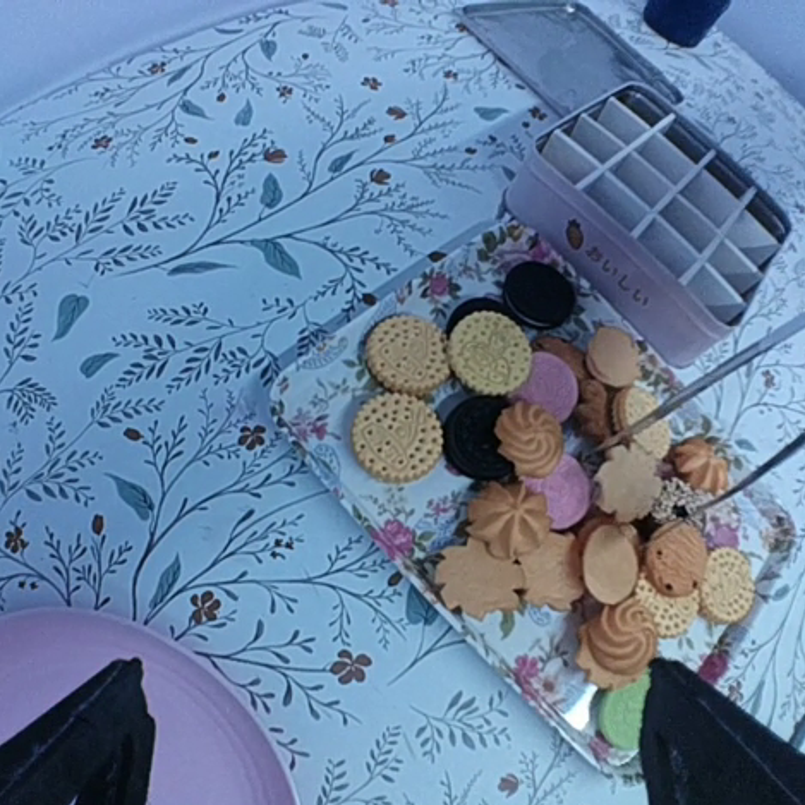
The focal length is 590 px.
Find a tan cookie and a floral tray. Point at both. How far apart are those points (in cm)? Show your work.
Tan cookie: at (395, 428), depth ≈ 29.8 cm
Floral tray: at (529, 644), depth ≈ 27.9 cm
Gap across the image ≈ 13.1 cm
Depth gap = 29.8 − 27.9 = 1.9 cm
Straight-line distance = √(gap across the image² + depth gap²) = √(13.1² + 1.9²) = 13.2 cm
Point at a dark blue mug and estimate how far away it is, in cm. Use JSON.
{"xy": [678, 26], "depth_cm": 54.9}
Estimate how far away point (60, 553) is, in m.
0.254
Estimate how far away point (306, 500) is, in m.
0.290
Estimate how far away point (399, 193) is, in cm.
37.7
